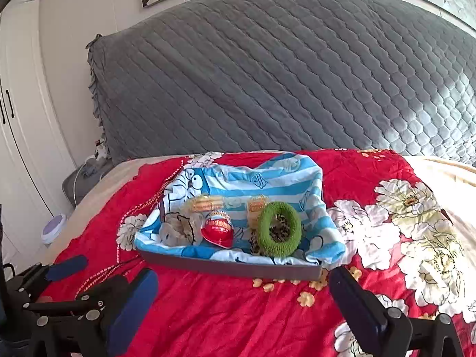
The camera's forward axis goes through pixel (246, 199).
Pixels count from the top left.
1. Give the 3D coordinates of the green scrunchie relative to the camera origin, in centimeters, with the axis convention x forward, y left, z up.
30.3, -4.8, 0.1
